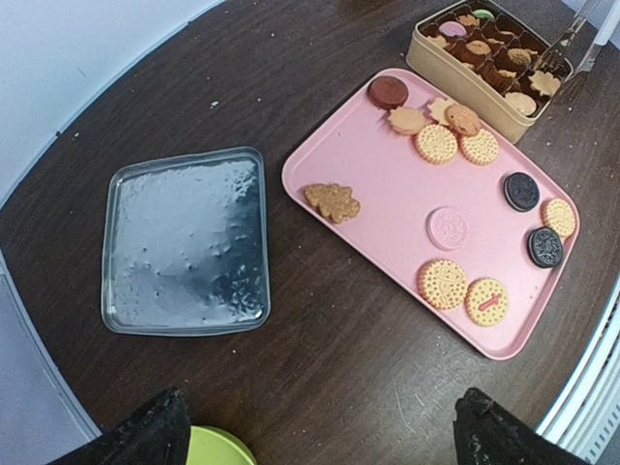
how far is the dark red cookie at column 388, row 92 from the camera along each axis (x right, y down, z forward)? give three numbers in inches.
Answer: (3.1, -6.7, 13.3)
